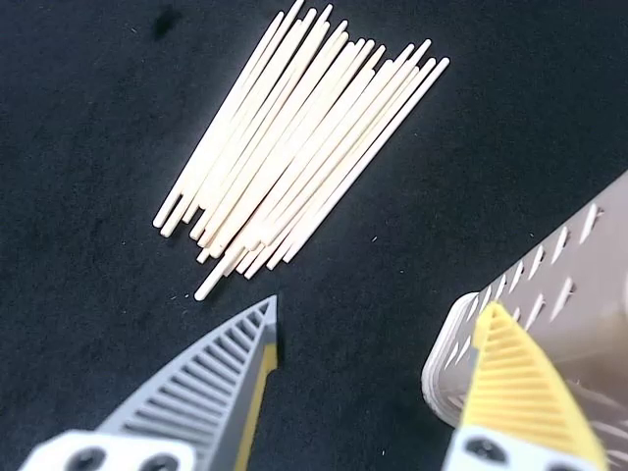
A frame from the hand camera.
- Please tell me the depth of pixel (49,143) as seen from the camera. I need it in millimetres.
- approx. 292 millimetres
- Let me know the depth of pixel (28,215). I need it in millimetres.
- approx. 280 millimetres
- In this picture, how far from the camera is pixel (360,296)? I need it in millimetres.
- approx. 258 millimetres
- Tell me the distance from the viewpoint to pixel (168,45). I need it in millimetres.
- approx. 315 millimetres
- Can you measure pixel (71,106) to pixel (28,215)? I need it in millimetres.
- approx. 77 millimetres
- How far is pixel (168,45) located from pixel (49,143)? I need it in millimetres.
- approx. 104 millimetres
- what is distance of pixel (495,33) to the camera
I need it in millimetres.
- approx. 319 millimetres
